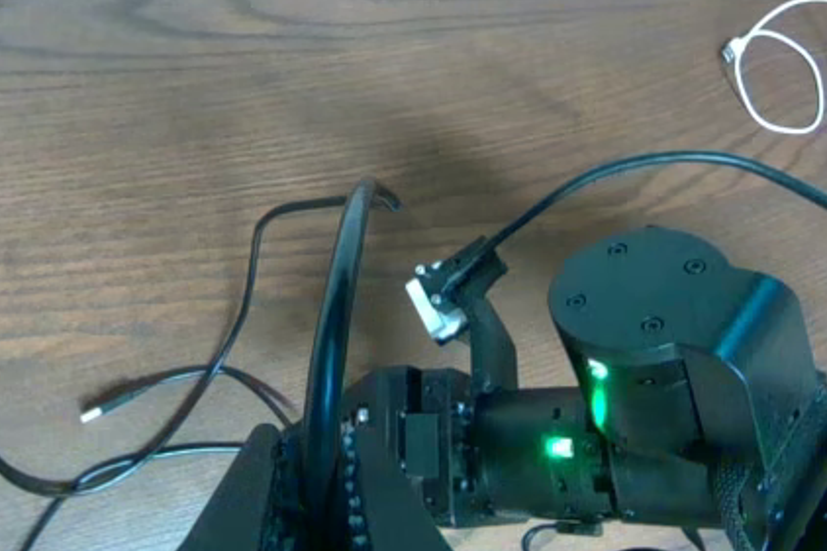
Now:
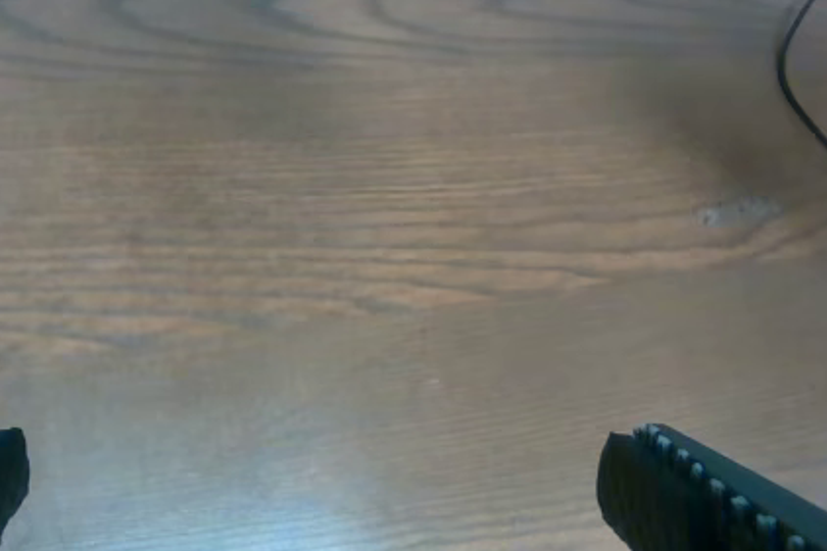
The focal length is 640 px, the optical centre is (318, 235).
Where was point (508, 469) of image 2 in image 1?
hidden
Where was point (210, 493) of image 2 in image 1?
[108, 507]
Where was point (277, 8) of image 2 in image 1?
[142, 14]
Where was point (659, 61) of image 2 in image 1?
[535, 29]
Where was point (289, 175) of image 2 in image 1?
[165, 179]
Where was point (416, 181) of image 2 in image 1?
[297, 172]
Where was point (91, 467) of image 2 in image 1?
out of view
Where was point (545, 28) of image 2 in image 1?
[418, 7]
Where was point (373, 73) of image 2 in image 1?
[245, 69]
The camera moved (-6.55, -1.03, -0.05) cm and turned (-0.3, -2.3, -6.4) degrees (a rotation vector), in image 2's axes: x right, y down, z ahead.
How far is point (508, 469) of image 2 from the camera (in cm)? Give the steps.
Same point in image 1: hidden, so can't triangulate
Depth by eye ≈ 44.6 cm
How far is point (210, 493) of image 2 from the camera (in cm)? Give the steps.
Same point in image 1: (108, 507)
Lens distortion: small
With the camera's turn undone = (108, 507) rotated by (0.3, 2.3, 6.4) degrees = (108, 476)
Disparity in x = 108 − 210 = -102 px
Pixels from centre = 108 − 318 = -210 px
Depth = (focal length × move right − pixels from centre × move ahead) / disparity = (640 × (-6.55) − (-210) × (-0.05)) / (-102) = (-4192 − 10.5) / (-102) = -4202.5 / (-102) = 41.2 cm
